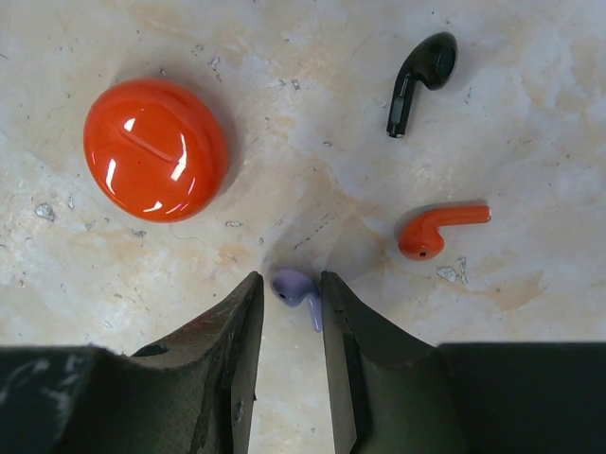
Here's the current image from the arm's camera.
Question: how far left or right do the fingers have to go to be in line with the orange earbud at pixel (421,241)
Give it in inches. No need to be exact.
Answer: 2 inches to the right

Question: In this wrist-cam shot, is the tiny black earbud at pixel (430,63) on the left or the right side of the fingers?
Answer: right

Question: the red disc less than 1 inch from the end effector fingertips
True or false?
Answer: false

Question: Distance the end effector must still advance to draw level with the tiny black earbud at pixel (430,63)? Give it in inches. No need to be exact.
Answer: 1 inch

